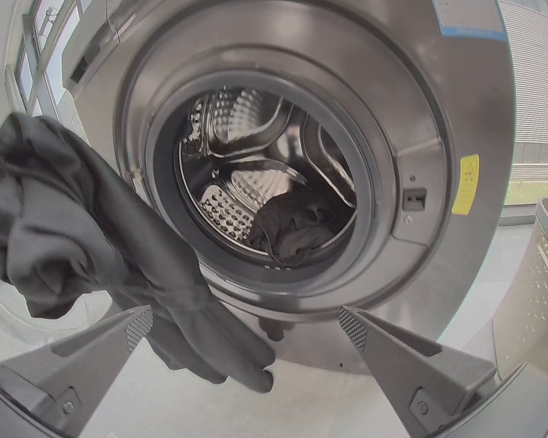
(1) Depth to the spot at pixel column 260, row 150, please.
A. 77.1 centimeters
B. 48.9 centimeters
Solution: B
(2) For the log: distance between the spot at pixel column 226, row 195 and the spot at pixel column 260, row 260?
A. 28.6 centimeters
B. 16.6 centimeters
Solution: A
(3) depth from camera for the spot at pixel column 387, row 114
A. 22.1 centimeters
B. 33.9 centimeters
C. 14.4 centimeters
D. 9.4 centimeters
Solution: C
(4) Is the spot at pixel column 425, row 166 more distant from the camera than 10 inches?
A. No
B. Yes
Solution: A
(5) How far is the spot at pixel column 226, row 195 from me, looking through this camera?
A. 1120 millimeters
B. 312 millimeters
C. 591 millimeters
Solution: C
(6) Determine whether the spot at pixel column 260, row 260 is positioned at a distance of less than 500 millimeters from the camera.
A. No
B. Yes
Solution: B
